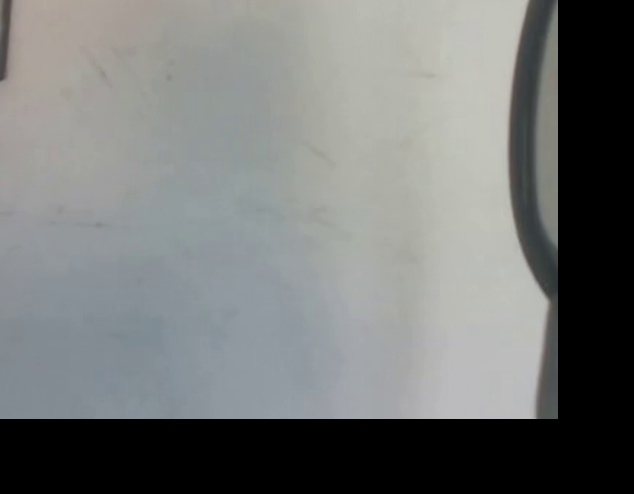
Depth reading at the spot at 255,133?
20.9 centimetres
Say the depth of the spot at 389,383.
21.1 centimetres
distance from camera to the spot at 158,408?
21.4 centimetres
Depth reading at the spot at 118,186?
21.1 centimetres
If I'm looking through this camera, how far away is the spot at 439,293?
21.0 centimetres
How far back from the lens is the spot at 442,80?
20.6 centimetres
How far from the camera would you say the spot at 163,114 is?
20.9 centimetres
